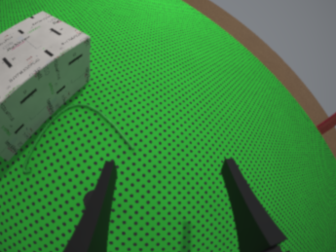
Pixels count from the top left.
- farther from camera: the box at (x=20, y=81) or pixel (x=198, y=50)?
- Pixel (x=198, y=50)
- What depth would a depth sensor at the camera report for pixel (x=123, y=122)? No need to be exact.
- 20 cm
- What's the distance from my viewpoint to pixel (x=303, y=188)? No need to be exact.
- 26 cm
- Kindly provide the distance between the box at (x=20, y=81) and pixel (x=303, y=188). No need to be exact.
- 47 cm
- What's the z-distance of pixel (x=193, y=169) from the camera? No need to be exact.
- 20 cm
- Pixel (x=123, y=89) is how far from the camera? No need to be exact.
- 22 cm
